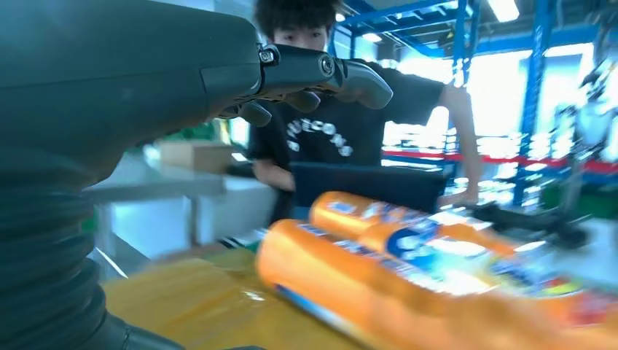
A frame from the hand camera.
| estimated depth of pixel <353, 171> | 454 millimetres |
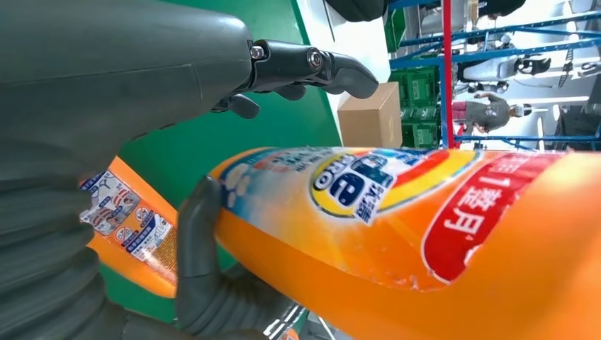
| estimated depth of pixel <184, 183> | 410 millimetres |
